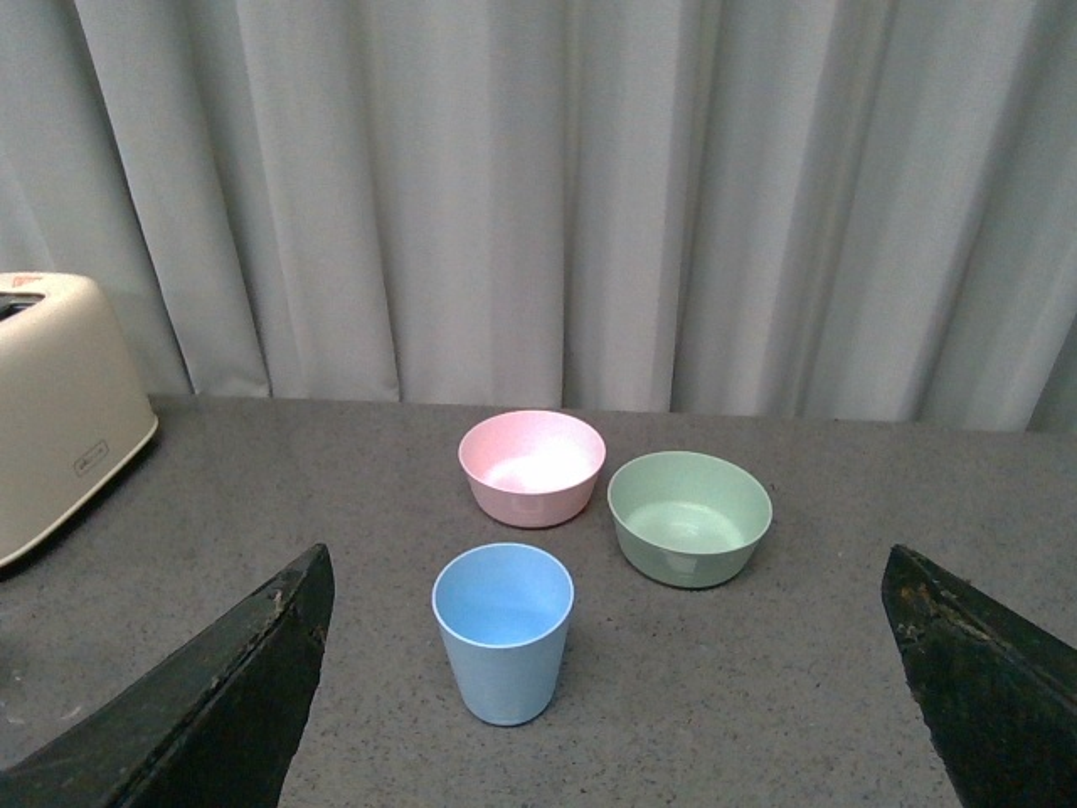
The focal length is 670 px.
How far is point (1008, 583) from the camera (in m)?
0.48
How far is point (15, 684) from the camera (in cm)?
41.4
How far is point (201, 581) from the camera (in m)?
0.49
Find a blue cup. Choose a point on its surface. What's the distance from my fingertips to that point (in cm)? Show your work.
Where the fingertips would meet: pixel (592, 562), depth ≈ 10.0 cm
Blue cup: pixel (502, 596), depth ≈ 41.4 cm
Ahead = object depth - fingertip depth = 41.4 - 10.0 = 31.4 cm
Right of the fingertips ≈ -3.1 cm
Down from the fingertips ≈ 9.2 cm
Distance = √(ahead² + right² + down²) = √(31.4² + (-3.1)² + 9.2²) = 32.9 cm
